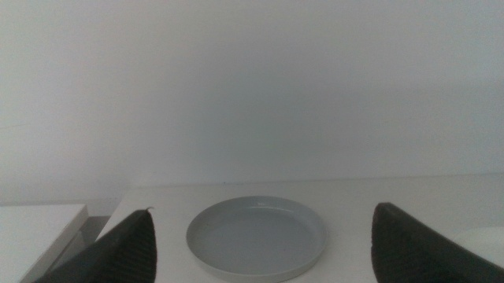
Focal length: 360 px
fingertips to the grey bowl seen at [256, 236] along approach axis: 30.1 cm.
